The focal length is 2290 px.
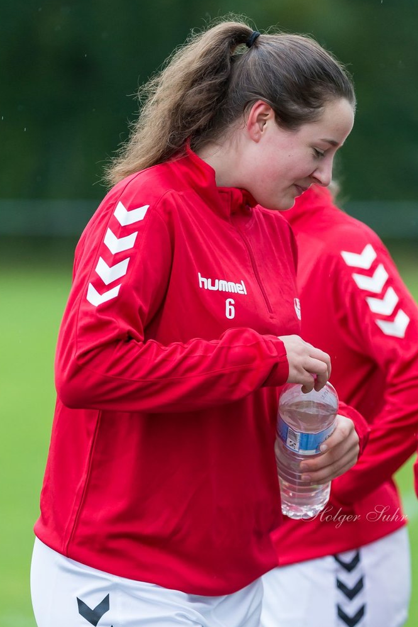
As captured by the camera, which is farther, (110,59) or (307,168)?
(110,59)

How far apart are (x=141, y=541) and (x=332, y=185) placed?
244cm

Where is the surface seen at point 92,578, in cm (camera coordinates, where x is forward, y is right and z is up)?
(498, -25, -57)

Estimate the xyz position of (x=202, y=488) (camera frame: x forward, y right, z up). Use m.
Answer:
(5.07, -0.01, -0.39)

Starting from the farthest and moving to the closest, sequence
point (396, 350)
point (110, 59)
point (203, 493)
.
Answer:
point (110, 59) → point (396, 350) → point (203, 493)

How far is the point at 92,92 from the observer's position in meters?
58.5

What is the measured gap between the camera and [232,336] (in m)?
4.90

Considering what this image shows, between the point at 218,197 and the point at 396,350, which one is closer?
the point at 218,197

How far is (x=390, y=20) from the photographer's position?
195 feet

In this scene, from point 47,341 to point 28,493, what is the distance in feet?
50.7

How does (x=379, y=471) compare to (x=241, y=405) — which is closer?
(x=241, y=405)

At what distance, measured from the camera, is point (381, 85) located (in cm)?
6001

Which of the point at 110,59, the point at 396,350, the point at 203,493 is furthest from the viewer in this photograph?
the point at 110,59

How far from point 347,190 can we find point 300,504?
164 feet

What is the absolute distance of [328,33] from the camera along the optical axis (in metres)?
55.8

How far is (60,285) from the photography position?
1752 inches

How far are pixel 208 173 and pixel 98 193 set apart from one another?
52.2 metres

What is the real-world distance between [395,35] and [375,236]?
53.4 metres

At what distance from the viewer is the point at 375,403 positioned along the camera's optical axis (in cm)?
712

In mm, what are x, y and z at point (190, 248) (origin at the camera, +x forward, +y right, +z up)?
(5067, -40, 143)

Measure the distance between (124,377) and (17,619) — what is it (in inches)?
283

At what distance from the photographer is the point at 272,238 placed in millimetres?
5808

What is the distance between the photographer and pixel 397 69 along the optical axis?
59.9 m
